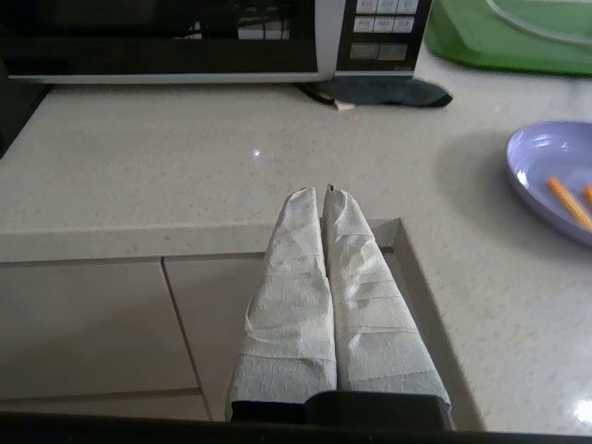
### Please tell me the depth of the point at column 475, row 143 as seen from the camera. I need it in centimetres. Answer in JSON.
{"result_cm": 42.6}

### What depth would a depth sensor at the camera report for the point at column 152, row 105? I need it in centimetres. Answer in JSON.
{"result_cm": 47.2}

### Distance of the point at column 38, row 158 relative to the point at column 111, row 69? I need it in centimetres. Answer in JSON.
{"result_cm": 13.1}

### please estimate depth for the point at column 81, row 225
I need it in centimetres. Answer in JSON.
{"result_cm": 34.0}

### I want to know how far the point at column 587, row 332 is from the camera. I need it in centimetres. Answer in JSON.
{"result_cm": 27.7}

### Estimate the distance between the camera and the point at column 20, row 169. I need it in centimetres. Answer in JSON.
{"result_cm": 39.1}

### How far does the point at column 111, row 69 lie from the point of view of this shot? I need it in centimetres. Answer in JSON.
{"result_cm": 44.9}

